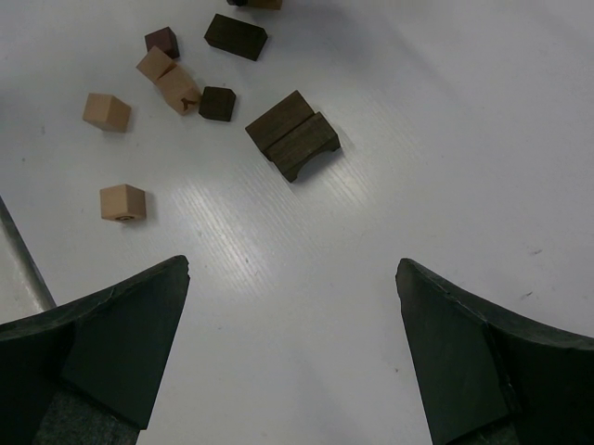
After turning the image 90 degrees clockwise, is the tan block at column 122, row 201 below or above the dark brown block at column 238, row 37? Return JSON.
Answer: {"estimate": "above"}
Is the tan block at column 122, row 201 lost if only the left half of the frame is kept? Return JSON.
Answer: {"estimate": "no"}
